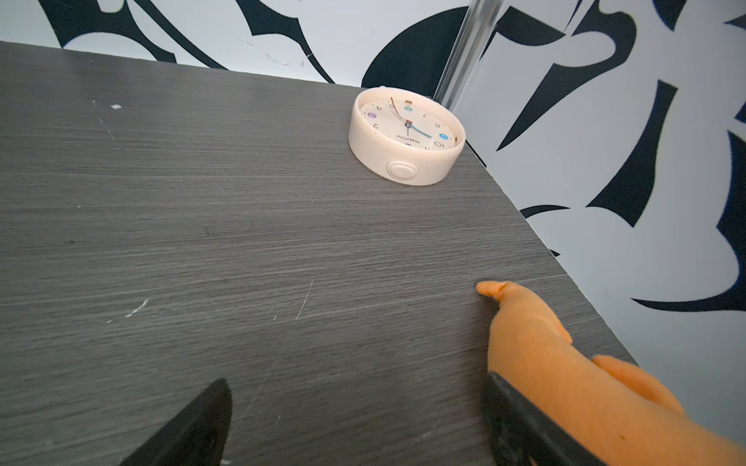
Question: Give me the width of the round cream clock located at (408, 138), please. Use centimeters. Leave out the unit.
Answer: 11.4

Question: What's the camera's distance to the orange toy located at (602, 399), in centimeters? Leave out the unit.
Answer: 11.2

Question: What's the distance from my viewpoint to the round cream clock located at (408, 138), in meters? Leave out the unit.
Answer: 0.273

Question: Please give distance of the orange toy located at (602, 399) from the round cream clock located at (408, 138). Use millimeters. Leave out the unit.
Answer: 234

